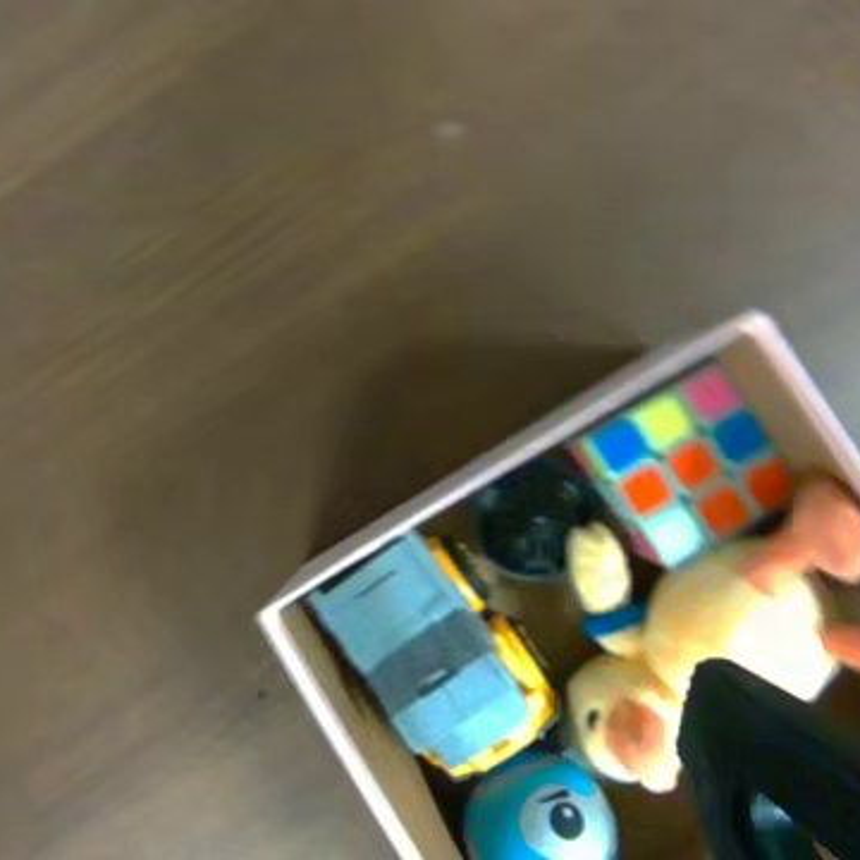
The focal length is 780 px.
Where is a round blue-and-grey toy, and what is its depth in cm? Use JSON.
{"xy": [538, 808], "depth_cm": 30.2}
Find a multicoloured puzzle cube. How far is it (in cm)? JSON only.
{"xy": [682, 464], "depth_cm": 28.1}
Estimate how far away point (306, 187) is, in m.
0.36
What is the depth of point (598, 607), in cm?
30.0
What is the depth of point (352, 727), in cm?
26.6
